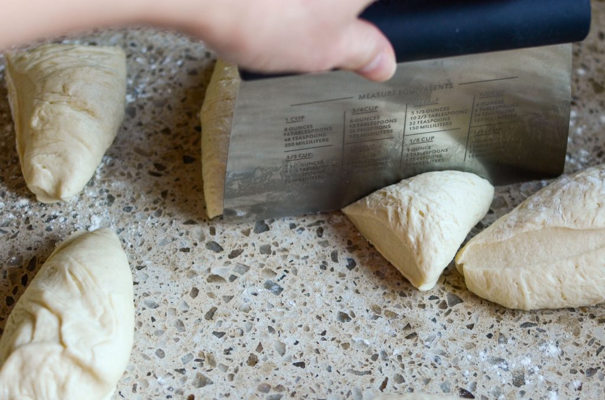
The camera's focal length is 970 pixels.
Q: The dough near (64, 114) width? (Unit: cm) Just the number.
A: 5.2
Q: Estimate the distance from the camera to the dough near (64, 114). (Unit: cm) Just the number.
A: 44.7
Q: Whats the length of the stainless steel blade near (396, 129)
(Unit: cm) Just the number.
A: 15.2
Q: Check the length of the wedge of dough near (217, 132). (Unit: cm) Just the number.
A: 7.2
